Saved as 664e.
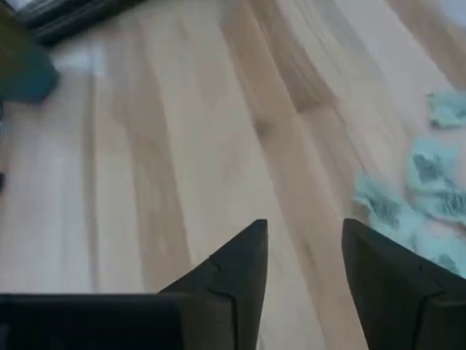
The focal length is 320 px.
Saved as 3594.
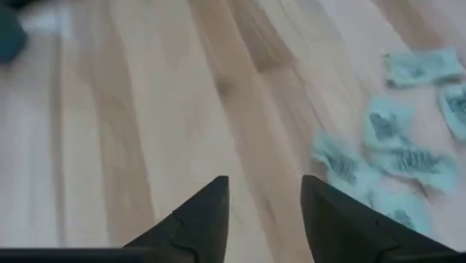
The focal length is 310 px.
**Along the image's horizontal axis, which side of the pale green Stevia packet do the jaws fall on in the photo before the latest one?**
left

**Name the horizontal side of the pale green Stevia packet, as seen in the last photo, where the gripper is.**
left

